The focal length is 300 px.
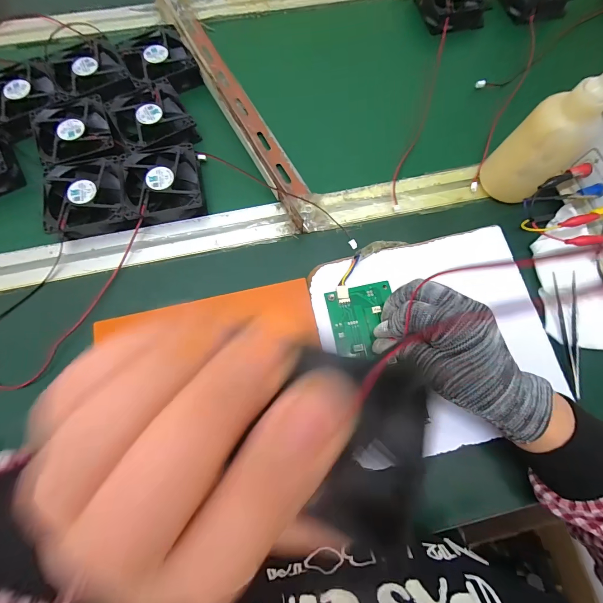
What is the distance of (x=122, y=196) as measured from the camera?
0.319 meters

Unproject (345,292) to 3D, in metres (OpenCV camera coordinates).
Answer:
(0.042, -0.009, 0.293)

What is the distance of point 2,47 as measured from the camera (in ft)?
1.279

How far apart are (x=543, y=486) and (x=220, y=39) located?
2.075 feet

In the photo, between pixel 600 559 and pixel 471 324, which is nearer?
pixel 471 324

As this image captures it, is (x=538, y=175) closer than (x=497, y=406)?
No

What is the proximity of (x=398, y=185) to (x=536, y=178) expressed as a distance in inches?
5.22

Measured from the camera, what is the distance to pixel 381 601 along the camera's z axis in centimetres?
17.8

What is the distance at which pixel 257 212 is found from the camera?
34.0 cm

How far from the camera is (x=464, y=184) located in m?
0.352

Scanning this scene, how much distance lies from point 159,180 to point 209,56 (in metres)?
0.202

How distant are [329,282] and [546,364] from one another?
22.0 centimetres

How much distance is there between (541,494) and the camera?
0.247 metres

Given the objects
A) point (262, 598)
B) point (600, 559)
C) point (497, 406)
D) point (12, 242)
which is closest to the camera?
point (262, 598)

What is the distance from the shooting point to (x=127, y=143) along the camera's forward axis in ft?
1.107

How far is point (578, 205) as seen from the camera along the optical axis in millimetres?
322

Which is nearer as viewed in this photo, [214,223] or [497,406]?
[497,406]

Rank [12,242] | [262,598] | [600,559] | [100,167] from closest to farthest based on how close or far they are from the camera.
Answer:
[262,598]
[600,559]
[100,167]
[12,242]

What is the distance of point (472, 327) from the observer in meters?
0.213

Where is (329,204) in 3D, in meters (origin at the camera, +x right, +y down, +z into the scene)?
(0.031, -0.108, 0.343)

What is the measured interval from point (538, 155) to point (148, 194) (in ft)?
1.265

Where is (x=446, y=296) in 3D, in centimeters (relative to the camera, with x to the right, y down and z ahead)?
(11.3, -0.4, 23.8)

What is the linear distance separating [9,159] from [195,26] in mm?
288
